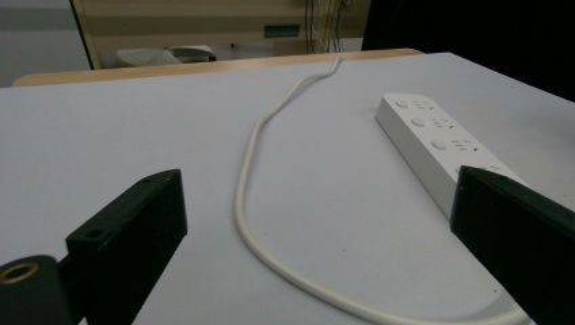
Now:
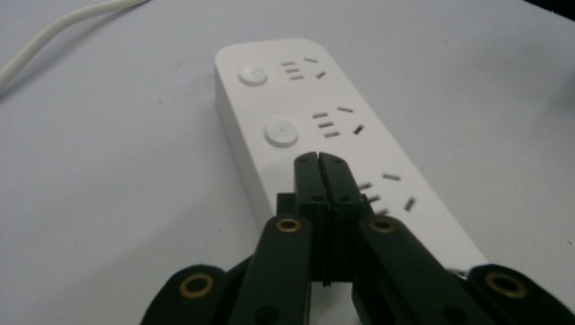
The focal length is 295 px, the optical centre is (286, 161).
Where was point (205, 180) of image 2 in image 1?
[378, 142]
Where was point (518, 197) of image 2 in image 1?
[537, 175]
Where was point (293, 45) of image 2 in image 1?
[416, 96]
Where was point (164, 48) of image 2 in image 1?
[344, 95]
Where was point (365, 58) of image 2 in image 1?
[448, 112]
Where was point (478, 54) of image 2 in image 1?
[520, 119]
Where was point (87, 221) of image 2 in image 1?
[335, 145]
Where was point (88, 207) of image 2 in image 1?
[334, 142]
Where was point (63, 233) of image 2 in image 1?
[328, 147]
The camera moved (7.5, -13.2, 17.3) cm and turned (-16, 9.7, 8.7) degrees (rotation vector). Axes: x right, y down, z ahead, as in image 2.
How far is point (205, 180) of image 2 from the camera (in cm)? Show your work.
In image 1: (378, 142)
Lens distortion: small
Without the rotation = (378, 142) rotated by (16, -9.7, -8.7) degrees = (319, 47)
Parallax in y = 47 − 180 = -133 px
Pixels from centre = 47 − 161 = -114 px
Depth = (focal length × move down − pixels from centre × move ahead) ÷ parallax = (295 × (-13.2) − (-114) × 17.3) ÷ (-133) = (-3894 − (-1972.2)) ÷ (-133) = -1921.8 ÷ (-133) = 14.4 cm
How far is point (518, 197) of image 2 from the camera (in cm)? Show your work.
In image 1: (537, 175)
Lens distortion: small
Without the rotation = (537, 175) rotated by (16, -9.7, -8.7) degrees = (462, 63)
Parallax in y = 63 − 197 = -134 px
Pixels from centre = 63 − 161 = -98 px
Depth = (focal length × move down − pixels from centre × move ahead) ÷ parallax = (295 × (-13.2) − (-98) × 17.3) ÷ (-134) = (-3894 − (-1695.4)) ÷ (-134) = -2198.6 ÷ (-134) = 16.4 cm
